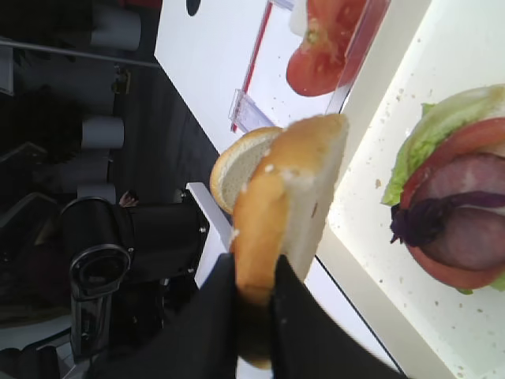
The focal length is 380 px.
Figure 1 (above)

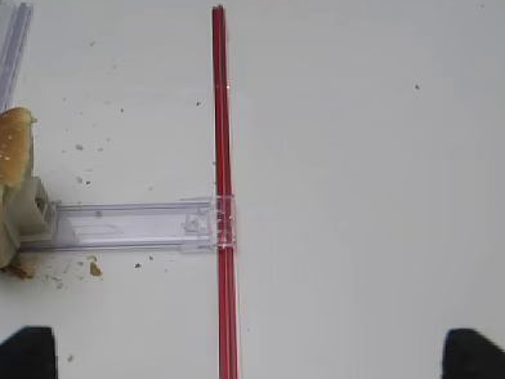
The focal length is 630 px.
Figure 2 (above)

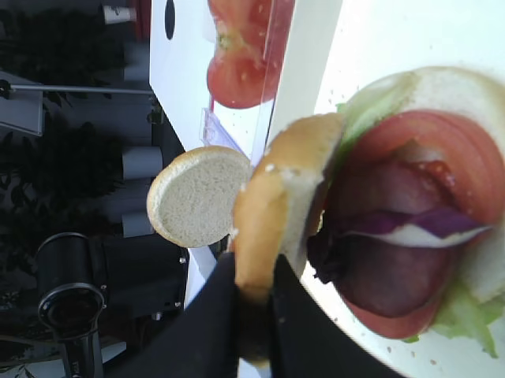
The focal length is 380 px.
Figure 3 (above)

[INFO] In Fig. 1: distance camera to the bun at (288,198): 0.10 metres.
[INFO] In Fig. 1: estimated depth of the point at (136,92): 3.61 metres.
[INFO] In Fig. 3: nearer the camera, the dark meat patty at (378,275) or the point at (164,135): The dark meat patty at (378,275).
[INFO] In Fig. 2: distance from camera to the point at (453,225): 0.41 metres.
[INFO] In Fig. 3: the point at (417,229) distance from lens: 0.11 metres.
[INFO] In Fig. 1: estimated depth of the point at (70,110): 3.45 metres.
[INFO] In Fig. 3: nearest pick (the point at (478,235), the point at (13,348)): The point at (478,235).
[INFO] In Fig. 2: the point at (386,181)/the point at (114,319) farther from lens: The point at (386,181).
